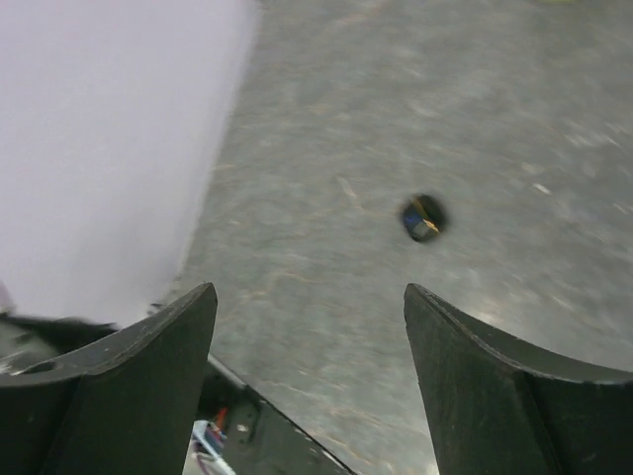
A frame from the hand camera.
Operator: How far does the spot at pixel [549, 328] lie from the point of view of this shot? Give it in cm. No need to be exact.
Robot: 34
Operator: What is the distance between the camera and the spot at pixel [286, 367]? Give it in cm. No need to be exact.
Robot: 54
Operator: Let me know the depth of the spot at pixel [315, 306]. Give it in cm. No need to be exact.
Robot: 53
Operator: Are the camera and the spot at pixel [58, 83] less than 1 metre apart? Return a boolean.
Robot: True
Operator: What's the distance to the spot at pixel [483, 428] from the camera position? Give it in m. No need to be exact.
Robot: 0.08
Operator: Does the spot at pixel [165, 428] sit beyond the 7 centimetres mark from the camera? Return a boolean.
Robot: True
